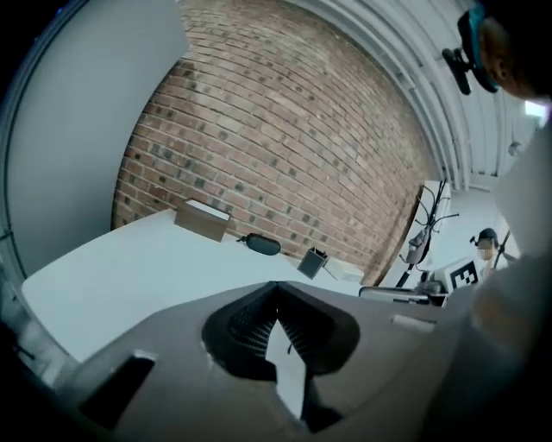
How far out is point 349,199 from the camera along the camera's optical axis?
741 mm

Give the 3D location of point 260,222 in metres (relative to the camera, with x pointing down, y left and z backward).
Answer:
(0.020, 0.073, -0.644)

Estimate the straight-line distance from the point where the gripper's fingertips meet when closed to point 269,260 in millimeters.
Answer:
475

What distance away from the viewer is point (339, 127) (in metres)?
0.604

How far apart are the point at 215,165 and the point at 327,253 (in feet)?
2.668

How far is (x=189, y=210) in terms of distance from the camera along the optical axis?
0.432 metres

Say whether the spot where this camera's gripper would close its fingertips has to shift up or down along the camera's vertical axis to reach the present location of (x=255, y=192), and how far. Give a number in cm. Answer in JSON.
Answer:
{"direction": "up", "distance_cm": 17.7}

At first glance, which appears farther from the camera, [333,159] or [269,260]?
[333,159]

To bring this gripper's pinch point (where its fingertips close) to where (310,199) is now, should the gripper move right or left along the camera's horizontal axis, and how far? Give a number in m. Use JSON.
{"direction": "right", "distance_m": 0.180}

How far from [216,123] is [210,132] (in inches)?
2.01

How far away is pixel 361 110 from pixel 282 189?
2.504 feet

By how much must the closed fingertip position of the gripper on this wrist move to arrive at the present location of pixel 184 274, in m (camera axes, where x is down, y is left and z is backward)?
(0.085, 0.231, -0.156)

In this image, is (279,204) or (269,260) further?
(279,204)

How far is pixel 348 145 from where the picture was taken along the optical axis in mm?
646

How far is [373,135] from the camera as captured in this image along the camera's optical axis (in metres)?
0.668

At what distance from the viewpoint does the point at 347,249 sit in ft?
2.769

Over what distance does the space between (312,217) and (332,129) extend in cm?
50.0

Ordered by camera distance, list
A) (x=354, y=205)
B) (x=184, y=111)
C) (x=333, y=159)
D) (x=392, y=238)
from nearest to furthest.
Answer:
(x=184, y=111), (x=333, y=159), (x=354, y=205), (x=392, y=238)

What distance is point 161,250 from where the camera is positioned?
0.286 metres

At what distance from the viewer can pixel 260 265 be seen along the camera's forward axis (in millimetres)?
488

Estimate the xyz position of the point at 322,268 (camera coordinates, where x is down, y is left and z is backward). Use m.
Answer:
(0.315, -0.290, -0.755)

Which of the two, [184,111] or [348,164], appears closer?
[184,111]

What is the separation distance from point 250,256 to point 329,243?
0.523 m

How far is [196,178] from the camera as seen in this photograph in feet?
1.701

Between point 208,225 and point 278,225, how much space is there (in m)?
0.339

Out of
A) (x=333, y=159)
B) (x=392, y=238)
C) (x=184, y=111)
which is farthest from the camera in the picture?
(x=392, y=238)

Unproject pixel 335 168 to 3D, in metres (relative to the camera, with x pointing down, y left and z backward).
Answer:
(-0.277, -0.337, -0.665)
